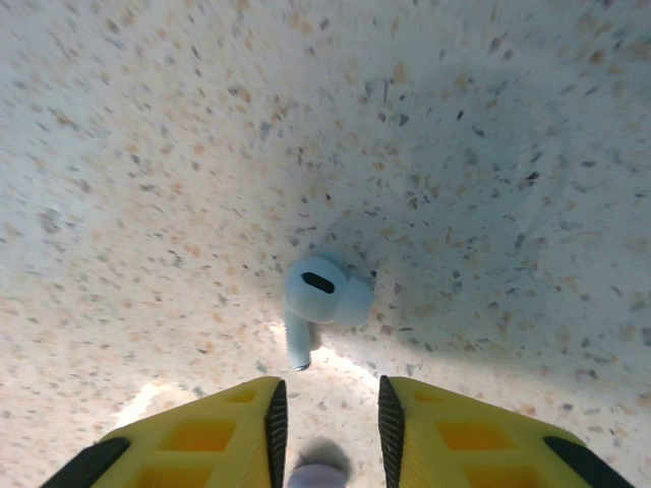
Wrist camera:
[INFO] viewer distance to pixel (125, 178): 11.4 cm.
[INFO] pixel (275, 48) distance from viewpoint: 9.2 cm.
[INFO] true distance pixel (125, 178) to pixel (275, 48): 5.7 cm.
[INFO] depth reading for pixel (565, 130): 8.1 cm.
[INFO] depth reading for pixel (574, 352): 9.3 cm.
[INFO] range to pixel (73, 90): 11.0 cm.
